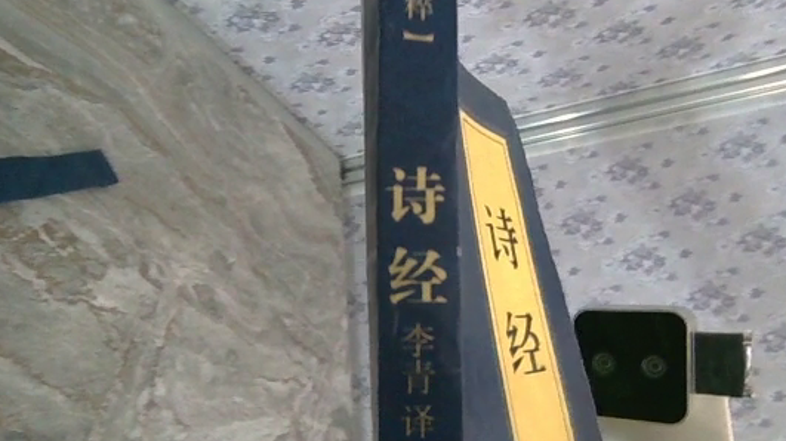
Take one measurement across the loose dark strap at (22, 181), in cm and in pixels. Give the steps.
Physical span ≈ 2.5 cm
Edge pixels: (20, 156), (24, 199)
Span in pixels = √((24 − 20)² + (199 − 156)²) = 43 px
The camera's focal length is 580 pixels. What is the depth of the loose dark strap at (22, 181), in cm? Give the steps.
Depth = focal length × physical span / span in pixels = 580 × 2.5 / 43 = 33.7 cm
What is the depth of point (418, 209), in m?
0.061
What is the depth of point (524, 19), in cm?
56.2
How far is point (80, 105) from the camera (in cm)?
37.4
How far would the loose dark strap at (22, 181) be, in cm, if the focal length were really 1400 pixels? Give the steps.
Depth = focal length × physical span / span in pixels = 1400 × 2.5 / 43 = 81.4 cm
